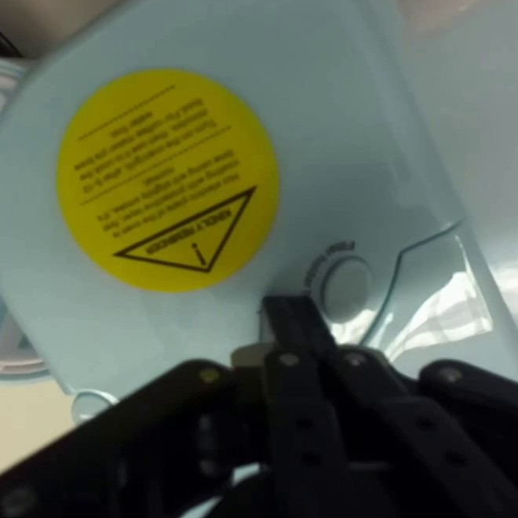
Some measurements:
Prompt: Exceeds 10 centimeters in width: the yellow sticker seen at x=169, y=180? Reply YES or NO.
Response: NO

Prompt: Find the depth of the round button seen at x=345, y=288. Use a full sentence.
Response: The distance from the camera to the round button seen at x=345, y=288 is 16.9 centimeters.

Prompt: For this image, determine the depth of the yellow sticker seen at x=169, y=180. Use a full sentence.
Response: Looking through the camera, the yellow sticker seen at x=169, y=180 is about 16.6 centimeters away.

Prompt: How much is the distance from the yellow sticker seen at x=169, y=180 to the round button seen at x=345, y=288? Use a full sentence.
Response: The direct distance between the yellow sticker seen at x=169, y=180 and the round button seen at x=345, y=288 works out to 6.0 centimeters.

